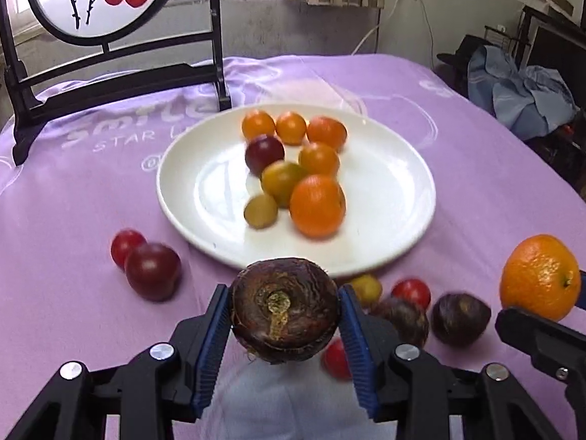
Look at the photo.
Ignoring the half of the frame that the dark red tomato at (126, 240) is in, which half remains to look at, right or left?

Right

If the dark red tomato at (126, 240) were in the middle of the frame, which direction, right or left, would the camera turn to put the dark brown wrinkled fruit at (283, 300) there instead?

Right

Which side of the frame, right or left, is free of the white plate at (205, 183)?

Right

